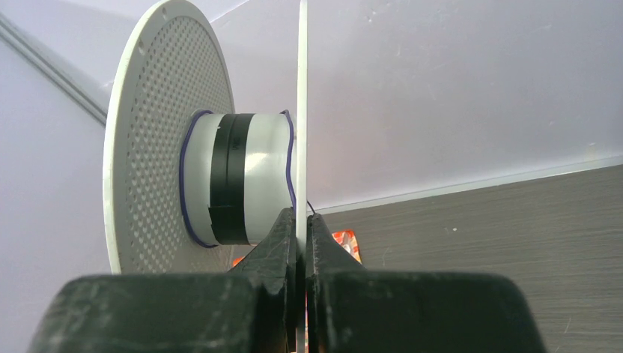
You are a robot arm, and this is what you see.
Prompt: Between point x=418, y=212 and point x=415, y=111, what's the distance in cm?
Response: My estimate is 26.4 centimeters.

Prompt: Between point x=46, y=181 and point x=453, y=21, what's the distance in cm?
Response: My estimate is 92.1 centimeters.

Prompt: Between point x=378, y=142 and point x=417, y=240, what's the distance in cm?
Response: My estimate is 25.1 centimeters.

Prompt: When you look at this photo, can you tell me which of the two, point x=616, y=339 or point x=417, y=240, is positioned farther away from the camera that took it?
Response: Point x=417, y=240 is more distant.

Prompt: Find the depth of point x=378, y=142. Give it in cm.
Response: Point x=378, y=142 sits about 77.4 centimeters away.

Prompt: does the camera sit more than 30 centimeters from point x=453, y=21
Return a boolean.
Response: true

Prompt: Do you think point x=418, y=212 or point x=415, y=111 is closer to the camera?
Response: Point x=415, y=111 is closer to the camera.

